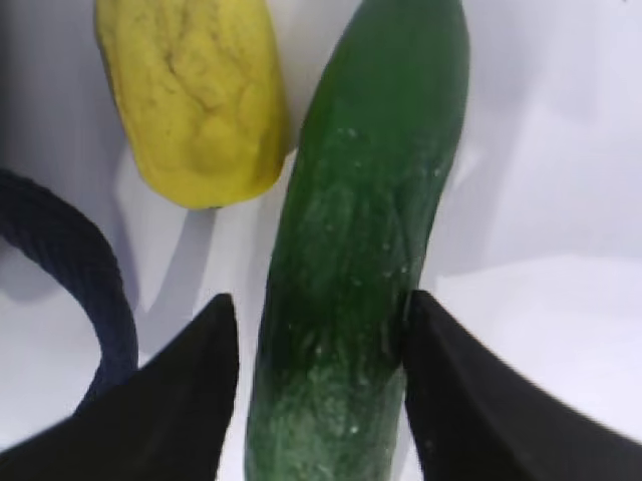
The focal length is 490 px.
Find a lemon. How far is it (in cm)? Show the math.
Position in the image: (190, 95)
Edges: (118, 110), (282, 82)
Apparent span = sqrt((282 - 118)^2 + (110 - 82)^2) = 166 px
Actual span: about 4.1 cm
Distance = focal length * actual span / apparent span = 490 * 4.1 / 166 = 12.1 cm
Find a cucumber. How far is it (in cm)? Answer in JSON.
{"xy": [371, 199], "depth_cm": 9.9}
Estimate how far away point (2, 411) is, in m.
0.217
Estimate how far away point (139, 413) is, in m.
0.071
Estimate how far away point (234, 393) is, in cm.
11.4
